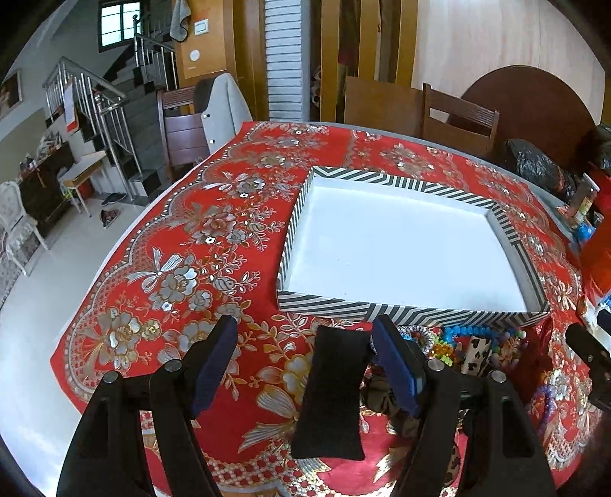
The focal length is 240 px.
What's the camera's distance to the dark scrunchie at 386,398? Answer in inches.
Somewhere near 5.8 in.

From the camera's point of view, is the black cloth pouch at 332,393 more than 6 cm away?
Yes.

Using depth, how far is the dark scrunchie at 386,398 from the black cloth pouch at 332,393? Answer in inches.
That's roughly 1.7 in.

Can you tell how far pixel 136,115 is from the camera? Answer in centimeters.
Roughly 150.0 cm.

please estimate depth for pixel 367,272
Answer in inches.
Maybe 9.7 in.

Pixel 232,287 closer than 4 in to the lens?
No.

